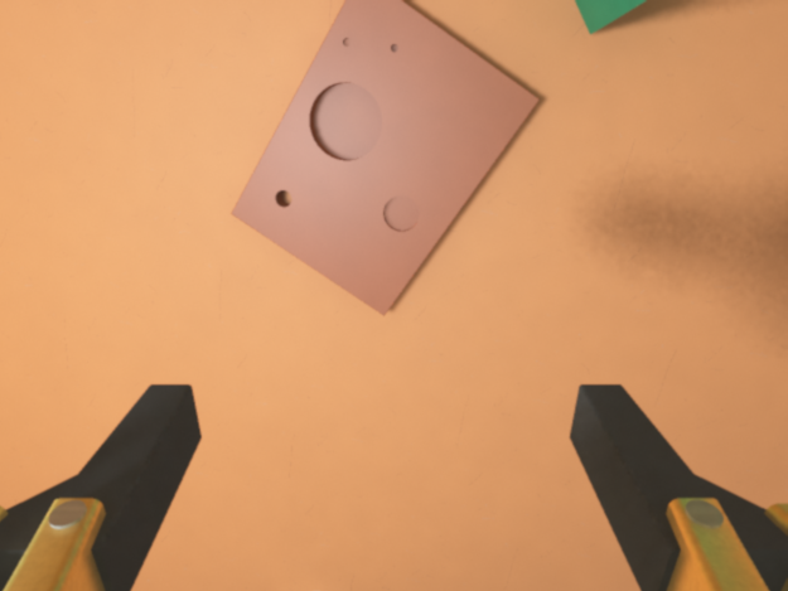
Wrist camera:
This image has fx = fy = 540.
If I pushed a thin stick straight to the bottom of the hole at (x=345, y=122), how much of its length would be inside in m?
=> 0.011 m.
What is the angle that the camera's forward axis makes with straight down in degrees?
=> 20 degrees.
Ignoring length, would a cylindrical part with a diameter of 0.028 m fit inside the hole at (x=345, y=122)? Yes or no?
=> Yes.
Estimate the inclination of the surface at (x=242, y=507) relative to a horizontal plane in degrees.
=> 0 degrees.
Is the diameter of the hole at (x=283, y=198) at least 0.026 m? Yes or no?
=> No.
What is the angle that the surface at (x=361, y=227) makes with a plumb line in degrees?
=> 90 degrees.
